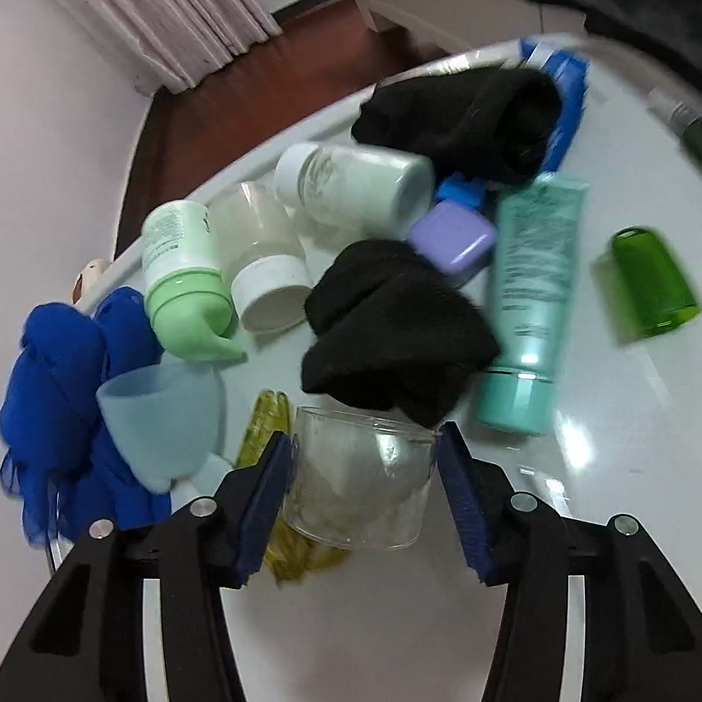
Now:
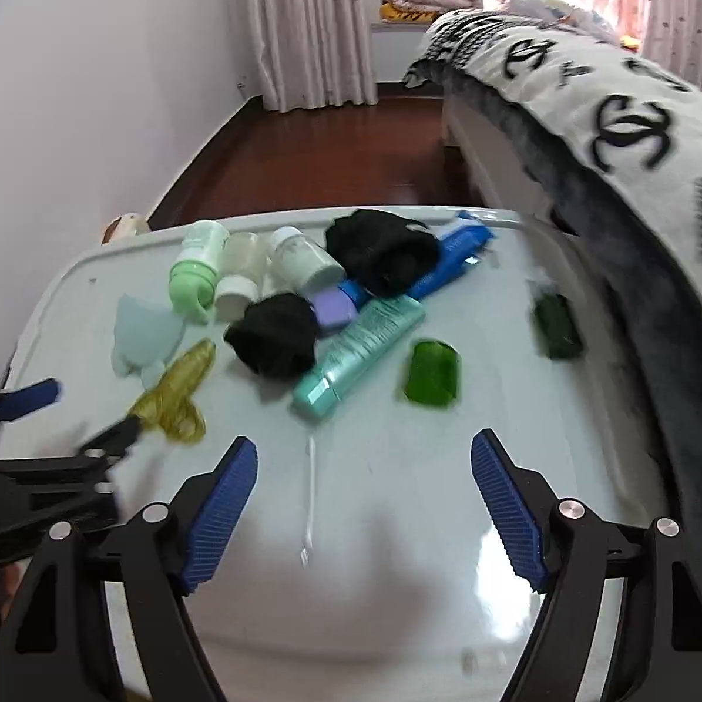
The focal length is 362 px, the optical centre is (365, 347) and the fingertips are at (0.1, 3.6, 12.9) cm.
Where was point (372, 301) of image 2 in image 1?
[504, 199]
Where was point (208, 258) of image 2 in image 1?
[192, 257]
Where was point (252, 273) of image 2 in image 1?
[280, 242]
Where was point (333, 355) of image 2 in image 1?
[516, 319]
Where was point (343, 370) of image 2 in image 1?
[546, 337]
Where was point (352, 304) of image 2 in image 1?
[480, 217]
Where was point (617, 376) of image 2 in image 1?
out of view
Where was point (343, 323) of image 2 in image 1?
[483, 254]
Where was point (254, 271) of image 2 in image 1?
[280, 239]
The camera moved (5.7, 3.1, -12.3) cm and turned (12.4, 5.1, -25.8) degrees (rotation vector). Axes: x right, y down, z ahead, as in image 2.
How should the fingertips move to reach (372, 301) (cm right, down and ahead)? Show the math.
Same point in image 1: (504, 199)
Lens distortion: too large to triangulate
Estimated depth ≈ 27.5 cm
Right of the camera = (x - centre x) × depth / focal length = (372 - 365) × 27.5 / 362 = 0.5 cm
Down from the camera = (y - centre y) × depth / focal length = (301 - 347) × 27.5 / 362 = -3.5 cm
From the fingertips = (right, down, depth) - fingertips = (0.5, -3.5, 27.5) - (0.1, 3.6, 12.9) = (0.4, -7.1, 14.6) cm
Between the fingers? no
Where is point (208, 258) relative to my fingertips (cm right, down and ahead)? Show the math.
Same point in image 1: (192, 257)
Lens distortion: too large to triangulate
Estimated depth ≈ 27.8 cm
Right of the camera ≈ -13.2 cm
Down from the camera ≈ -7.6 cm
From the fingertips = (right, down, depth) - fingertips = (-13.2, -7.6, 27.8) - (0.1, 3.6, 12.9) = (-13.3, -11.2, 14.9) cm
Between the fingers? no
